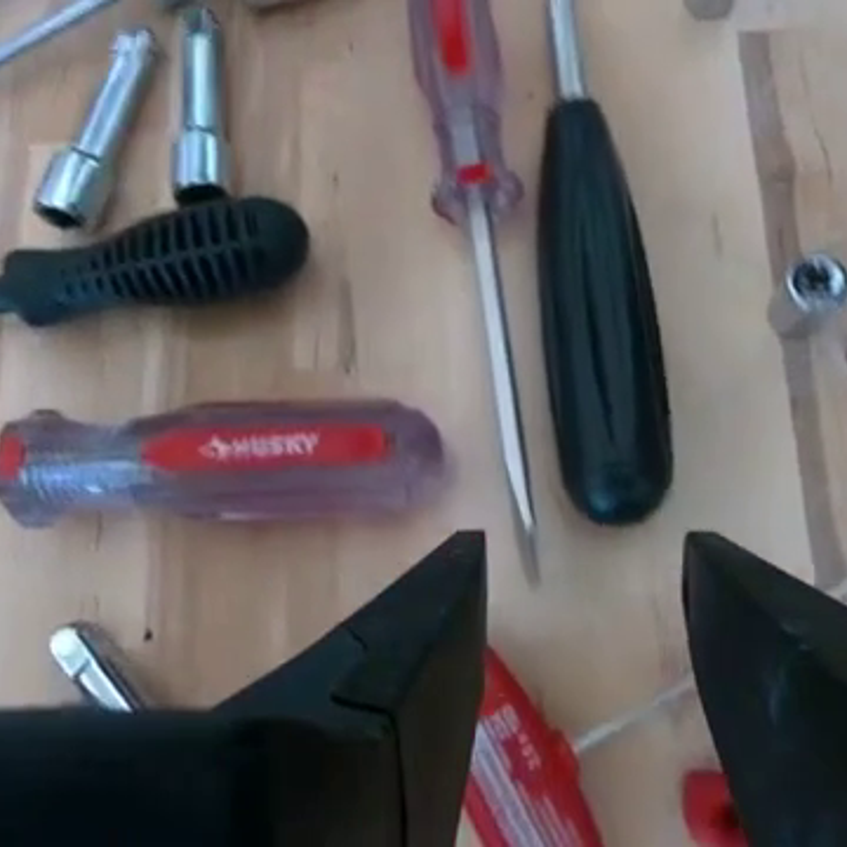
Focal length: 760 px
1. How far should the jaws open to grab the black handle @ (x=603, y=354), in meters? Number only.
0.03
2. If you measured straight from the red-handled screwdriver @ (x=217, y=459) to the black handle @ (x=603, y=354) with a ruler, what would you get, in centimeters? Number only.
9
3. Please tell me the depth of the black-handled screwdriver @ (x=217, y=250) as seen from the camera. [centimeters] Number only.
19
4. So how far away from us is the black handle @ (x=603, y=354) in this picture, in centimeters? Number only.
18
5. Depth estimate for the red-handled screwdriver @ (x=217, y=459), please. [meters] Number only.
0.18
